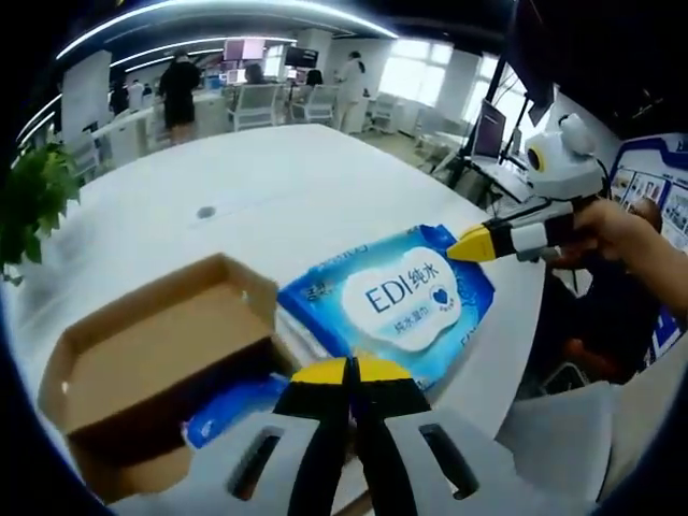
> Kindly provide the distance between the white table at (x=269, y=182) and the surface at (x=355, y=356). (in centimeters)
It's about 48.0 centimeters.
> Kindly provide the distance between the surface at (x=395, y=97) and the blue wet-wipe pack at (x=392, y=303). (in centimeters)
It's about 498.1 centimeters.
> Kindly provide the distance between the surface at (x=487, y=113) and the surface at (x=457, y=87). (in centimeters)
It's about 418.0 centimeters.
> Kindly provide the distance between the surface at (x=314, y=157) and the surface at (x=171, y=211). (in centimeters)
It's about 44.7 centimeters.
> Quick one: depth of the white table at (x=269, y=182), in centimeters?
Approximately 49.4 centimeters.
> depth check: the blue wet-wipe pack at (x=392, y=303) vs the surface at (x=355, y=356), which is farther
The blue wet-wipe pack at (x=392, y=303), I'd say.
